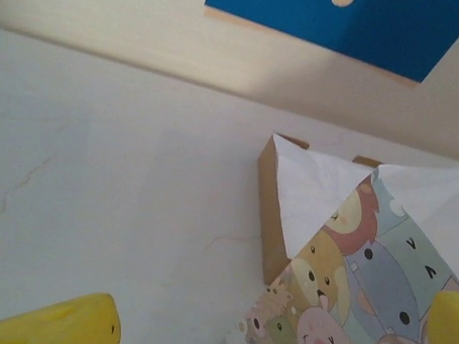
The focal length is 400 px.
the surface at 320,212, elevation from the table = 47 millimetres
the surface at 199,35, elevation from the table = 78 millimetres
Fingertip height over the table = 293 millimetres
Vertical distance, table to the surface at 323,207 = 46 millimetres
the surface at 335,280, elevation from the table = 198 millimetres
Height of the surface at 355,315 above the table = 201 millimetres
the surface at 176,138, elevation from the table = 0 millimetres
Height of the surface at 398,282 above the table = 240 millimetres
